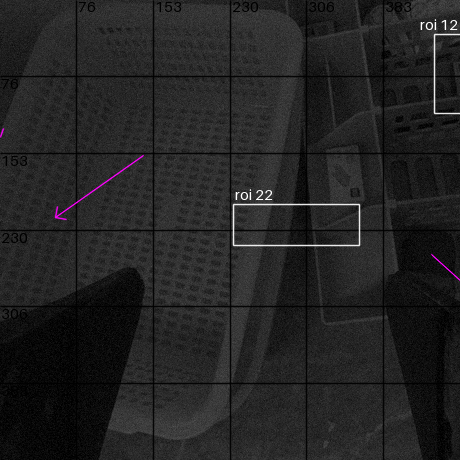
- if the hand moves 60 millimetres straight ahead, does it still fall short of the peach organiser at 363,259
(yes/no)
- yes
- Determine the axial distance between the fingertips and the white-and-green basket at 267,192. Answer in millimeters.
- 143 millimetres
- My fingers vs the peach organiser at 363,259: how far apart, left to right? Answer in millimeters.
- 85 millimetres to the right
